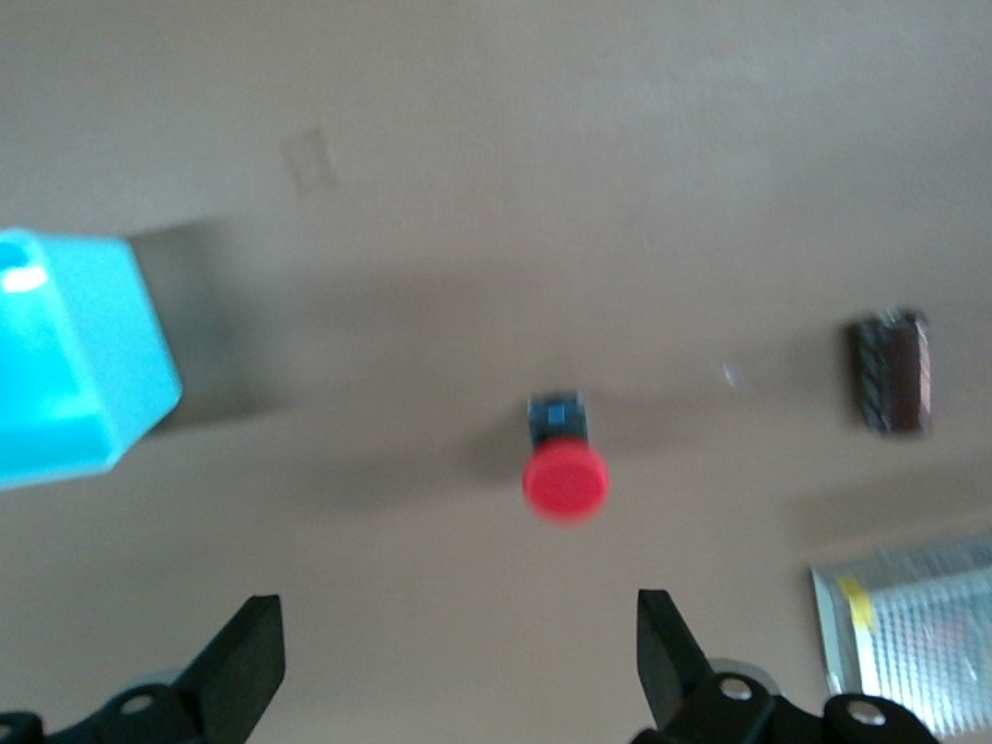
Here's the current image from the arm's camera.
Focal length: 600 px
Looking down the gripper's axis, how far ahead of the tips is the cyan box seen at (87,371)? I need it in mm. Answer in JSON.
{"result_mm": 106}

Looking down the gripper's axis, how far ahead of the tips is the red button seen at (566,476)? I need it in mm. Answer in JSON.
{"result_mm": 106}

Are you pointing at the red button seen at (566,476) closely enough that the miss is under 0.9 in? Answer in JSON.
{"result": false}

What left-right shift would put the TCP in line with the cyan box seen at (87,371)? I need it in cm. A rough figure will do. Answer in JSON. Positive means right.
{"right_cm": -17}

